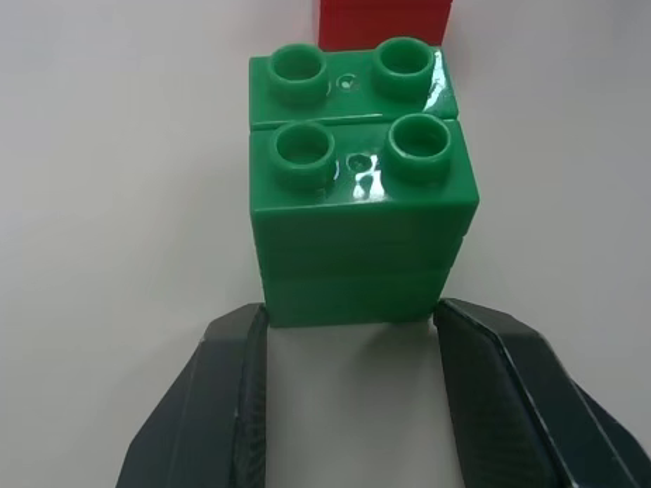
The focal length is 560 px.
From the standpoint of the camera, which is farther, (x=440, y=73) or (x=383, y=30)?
(x=383, y=30)

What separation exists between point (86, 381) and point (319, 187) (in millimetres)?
54

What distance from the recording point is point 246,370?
0.247 ft

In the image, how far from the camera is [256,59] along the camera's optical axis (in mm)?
99

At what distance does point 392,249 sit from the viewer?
8.8 cm

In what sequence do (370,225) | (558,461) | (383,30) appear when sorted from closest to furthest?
(558,461) → (370,225) → (383,30)

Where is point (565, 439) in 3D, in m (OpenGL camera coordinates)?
(0.027, -0.022, -0.062)

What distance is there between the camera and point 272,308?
0.100 metres

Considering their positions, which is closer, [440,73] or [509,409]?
[509,409]

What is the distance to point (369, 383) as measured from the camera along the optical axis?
0.098 m

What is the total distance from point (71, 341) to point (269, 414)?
0.039m

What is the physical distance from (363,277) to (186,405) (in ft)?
0.126

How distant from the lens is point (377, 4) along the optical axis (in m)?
0.130

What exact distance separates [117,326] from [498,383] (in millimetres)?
67

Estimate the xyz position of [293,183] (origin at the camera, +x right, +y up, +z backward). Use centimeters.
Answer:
(-0.5, 0.9, -8.1)

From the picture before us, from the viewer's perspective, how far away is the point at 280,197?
0.082 m

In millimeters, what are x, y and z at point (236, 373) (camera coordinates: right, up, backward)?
(-12, -17, -73)

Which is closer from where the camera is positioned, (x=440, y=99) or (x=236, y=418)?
(x=236, y=418)

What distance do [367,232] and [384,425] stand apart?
3.4cm

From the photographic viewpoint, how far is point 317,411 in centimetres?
9.4

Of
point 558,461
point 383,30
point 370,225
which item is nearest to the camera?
point 558,461

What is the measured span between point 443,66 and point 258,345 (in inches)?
2.23

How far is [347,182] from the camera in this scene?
0.273 ft
